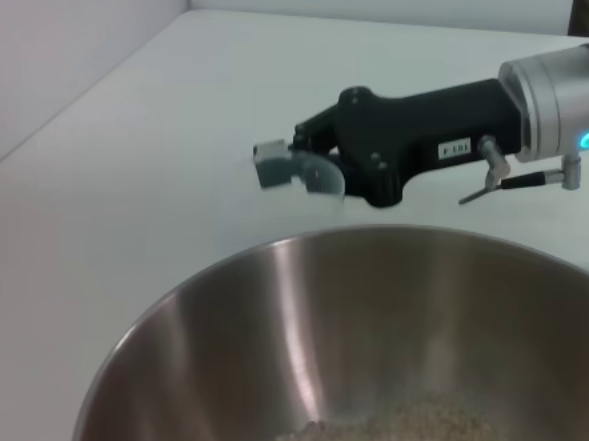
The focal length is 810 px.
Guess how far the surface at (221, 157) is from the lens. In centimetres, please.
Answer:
Around 59.8 cm
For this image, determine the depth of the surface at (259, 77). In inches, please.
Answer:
Around 28.0 in
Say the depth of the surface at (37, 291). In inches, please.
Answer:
Around 18.8 in
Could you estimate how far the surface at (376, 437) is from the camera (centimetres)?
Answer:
Around 37.9 cm
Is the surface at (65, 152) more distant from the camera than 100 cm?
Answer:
No
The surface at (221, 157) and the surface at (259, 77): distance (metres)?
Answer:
Around 0.141 m
